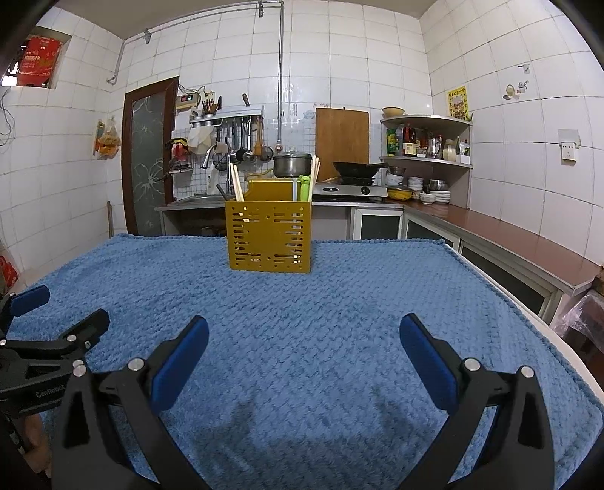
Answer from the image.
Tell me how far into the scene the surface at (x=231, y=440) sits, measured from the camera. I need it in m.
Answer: It's 0.124 m away.
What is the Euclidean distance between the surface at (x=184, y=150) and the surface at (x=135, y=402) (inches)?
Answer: About 77.0 in apart.
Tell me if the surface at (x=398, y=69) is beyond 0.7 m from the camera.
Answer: Yes
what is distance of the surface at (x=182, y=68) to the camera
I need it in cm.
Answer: Around 137.8 cm.
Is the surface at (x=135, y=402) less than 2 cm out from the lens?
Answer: No
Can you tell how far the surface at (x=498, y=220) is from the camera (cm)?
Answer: Maybe 99.5 cm.
